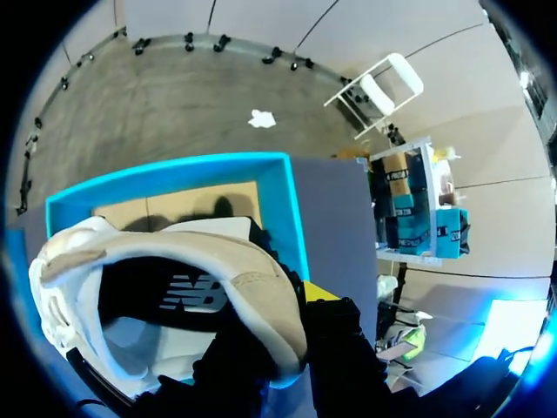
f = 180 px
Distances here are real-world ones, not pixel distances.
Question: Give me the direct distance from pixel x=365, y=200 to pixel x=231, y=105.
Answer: 112.8 centimetres

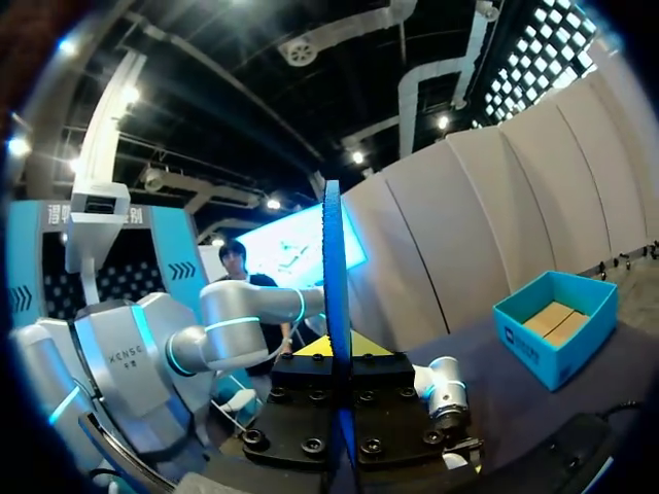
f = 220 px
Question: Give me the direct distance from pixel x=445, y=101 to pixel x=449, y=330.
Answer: 529.4 centimetres

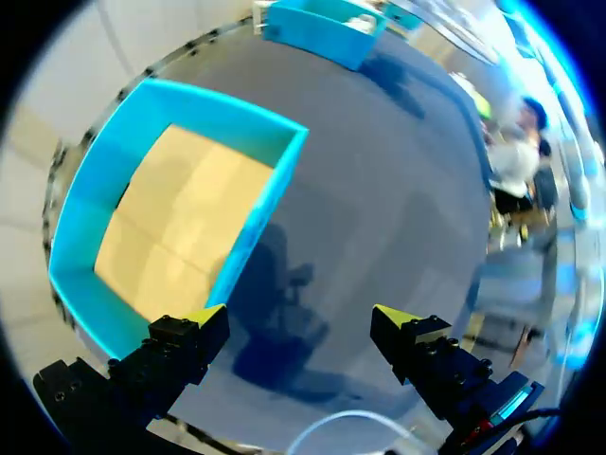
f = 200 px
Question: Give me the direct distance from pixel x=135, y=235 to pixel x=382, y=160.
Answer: 51.7 centimetres

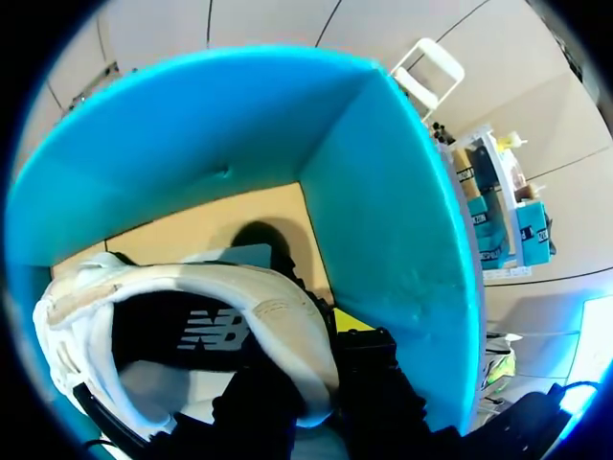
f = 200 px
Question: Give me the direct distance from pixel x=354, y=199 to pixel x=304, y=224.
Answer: 7.9 centimetres

